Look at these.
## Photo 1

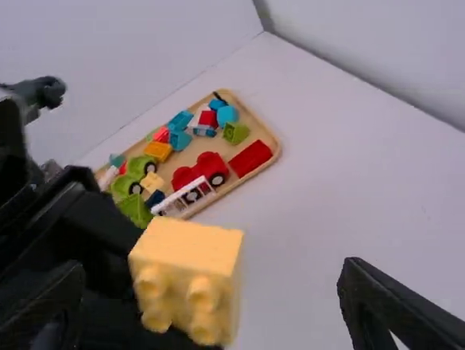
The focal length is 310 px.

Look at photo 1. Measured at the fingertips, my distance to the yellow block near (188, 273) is 8mm.
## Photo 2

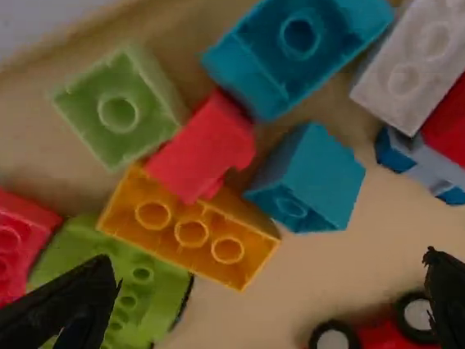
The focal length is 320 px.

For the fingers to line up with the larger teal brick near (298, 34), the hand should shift 9mm to the right.
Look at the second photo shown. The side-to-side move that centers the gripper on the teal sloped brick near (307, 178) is 13mm to the right.
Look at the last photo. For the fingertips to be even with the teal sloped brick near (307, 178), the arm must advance 29mm.
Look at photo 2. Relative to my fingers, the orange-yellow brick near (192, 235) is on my left.
